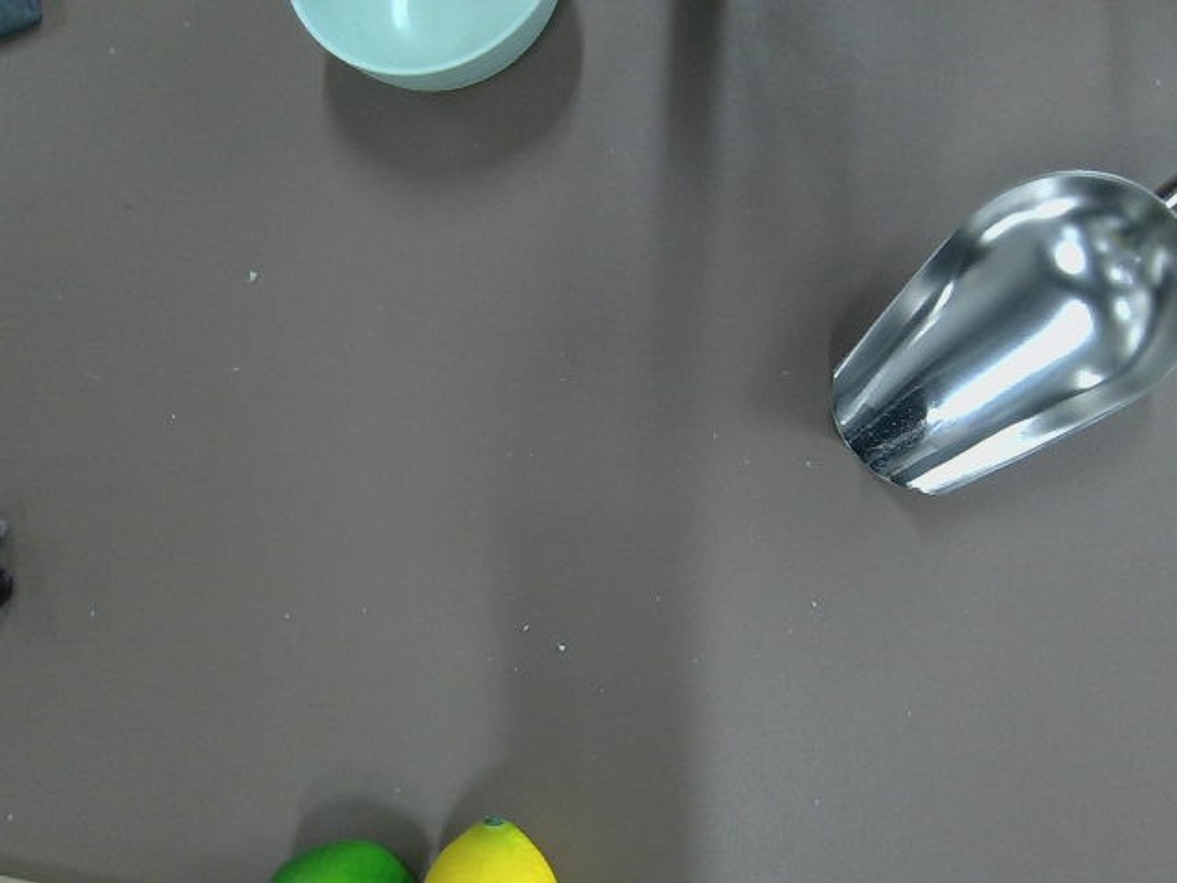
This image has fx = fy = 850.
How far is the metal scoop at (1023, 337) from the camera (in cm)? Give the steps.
Actual size: about 9.6 cm
Endpoints: (964, 223), (1072, 432)
Size in pixels = sqrt((1072 - 964)^2 + (432 - 223)^2) = 235 px
Distance = focal length * actual size / size in pixels = 850 * 9.6 / 235 = 34.7 cm
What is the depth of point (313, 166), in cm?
44.0
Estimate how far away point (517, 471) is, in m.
0.41
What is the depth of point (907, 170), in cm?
38.8
